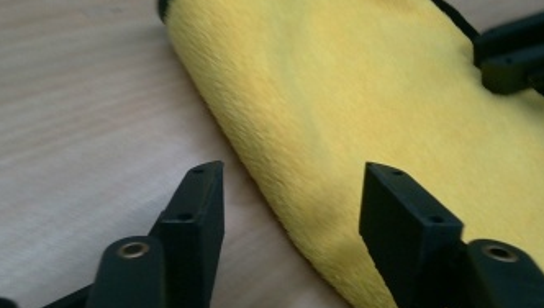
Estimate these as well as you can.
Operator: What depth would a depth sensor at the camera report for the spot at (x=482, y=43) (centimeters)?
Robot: About 20.9cm from the camera.
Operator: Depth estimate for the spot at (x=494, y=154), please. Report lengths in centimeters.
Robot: Its depth is about 18.1cm.
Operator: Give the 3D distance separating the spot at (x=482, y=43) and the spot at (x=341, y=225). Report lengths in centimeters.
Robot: Roughly 15.7cm.
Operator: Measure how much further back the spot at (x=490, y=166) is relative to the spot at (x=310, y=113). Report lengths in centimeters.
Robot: Depth difference is 2.8cm.
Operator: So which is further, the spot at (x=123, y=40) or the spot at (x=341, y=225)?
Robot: The spot at (x=123, y=40) is farther.
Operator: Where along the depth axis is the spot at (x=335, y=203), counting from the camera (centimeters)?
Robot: It's roughly 12.3cm from the lens.
